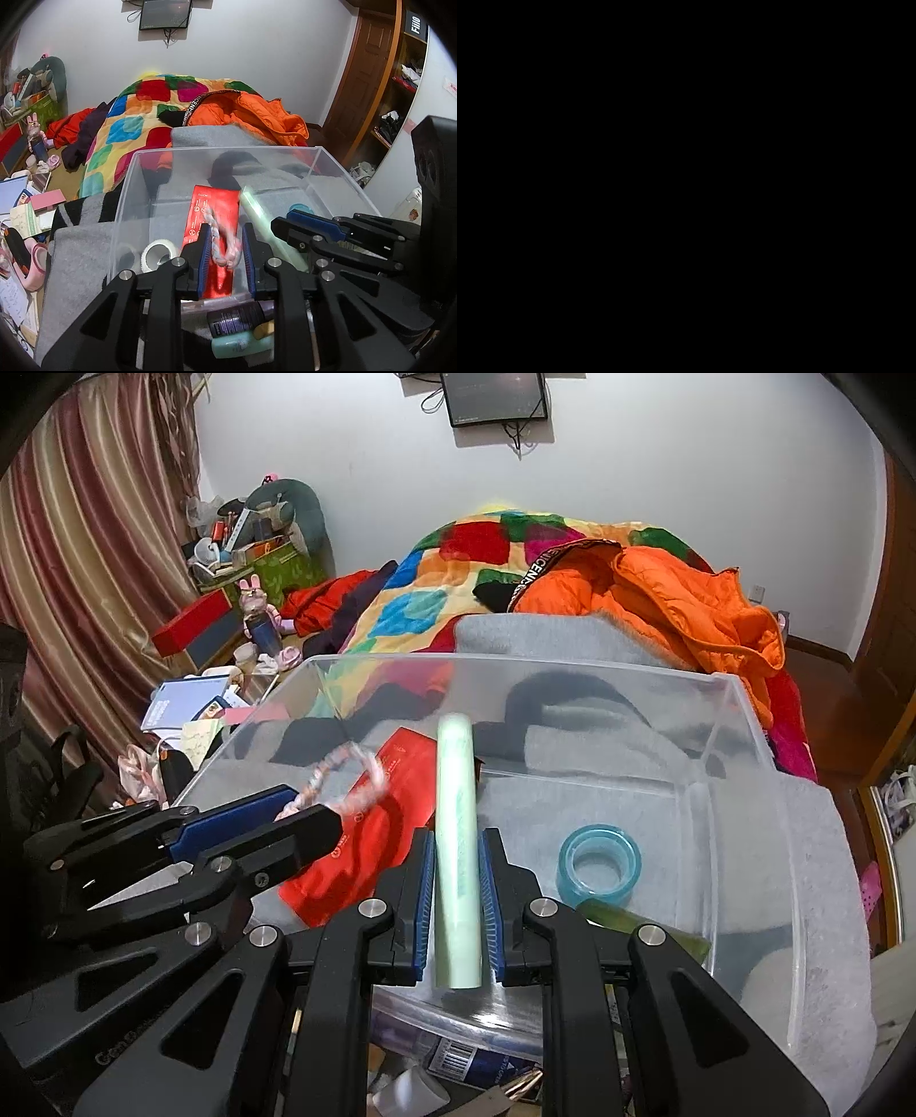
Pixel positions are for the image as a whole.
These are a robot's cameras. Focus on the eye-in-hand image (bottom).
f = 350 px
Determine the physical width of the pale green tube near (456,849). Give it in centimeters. About 1.4 centimeters.
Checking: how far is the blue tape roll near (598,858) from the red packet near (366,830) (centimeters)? About 11.7 centimeters.
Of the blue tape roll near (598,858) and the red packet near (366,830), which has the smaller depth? The blue tape roll.
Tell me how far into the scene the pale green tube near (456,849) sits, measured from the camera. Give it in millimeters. About 110 millimeters.
